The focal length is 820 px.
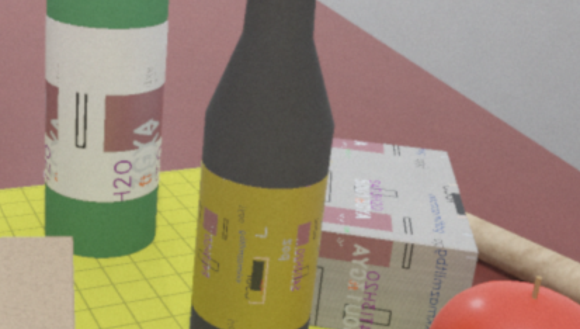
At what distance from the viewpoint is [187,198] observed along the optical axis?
616 millimetres

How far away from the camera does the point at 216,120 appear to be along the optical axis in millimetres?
363

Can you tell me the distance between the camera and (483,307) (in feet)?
1.241

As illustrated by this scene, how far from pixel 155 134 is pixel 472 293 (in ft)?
0.719

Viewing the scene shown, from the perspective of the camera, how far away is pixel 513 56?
9.247ft

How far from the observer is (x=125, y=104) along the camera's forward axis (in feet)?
1.588

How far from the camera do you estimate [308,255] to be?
0.387m

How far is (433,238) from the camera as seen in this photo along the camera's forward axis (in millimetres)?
461

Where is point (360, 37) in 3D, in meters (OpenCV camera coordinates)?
(0.101, -0.184, 1.197)

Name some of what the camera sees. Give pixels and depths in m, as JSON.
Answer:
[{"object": "box", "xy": [391, 241], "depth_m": 0.454}, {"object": "bottle", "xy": [106, 41], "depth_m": 0.465}]

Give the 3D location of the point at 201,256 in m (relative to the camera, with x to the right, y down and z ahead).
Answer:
(-0.042, 0.044, 0.390)

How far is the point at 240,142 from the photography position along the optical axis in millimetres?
356
